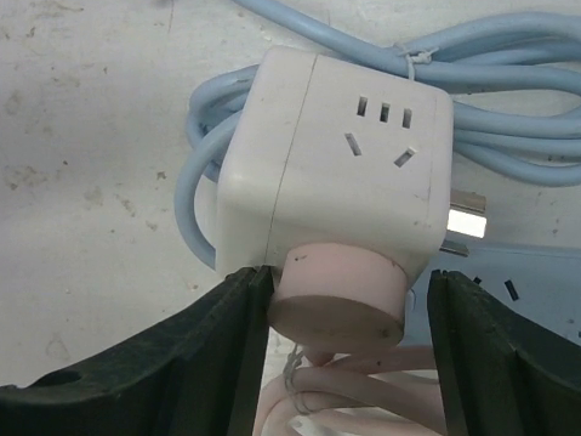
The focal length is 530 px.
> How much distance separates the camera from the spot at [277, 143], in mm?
Around 130 mm.
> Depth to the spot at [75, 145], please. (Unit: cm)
Around 24.4 cm.
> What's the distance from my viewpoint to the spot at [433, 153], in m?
That's 0.133 m.
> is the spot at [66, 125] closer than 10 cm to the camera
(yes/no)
no
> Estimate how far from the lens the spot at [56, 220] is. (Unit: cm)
Close to 25.0 cm.
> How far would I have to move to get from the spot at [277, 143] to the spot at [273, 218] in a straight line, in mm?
approx 18 mm
